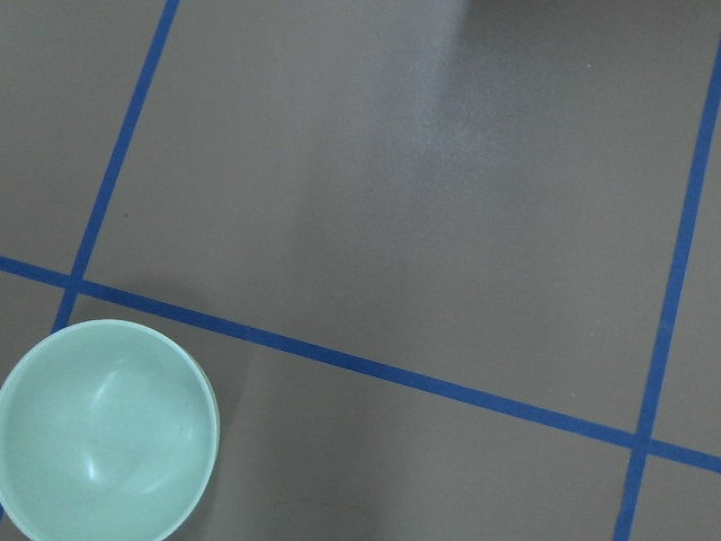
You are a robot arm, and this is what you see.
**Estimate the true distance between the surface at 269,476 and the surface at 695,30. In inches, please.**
17.0 in or so.

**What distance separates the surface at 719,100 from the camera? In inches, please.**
Estimated at 14.4 in.

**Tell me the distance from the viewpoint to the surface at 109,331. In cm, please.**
Somewhere near 31.5 cm.

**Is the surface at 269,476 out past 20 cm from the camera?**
yes

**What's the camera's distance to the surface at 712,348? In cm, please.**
It's roughly 34.6 cm from the lens.

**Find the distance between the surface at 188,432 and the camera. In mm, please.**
Its depth is about 342 mm.

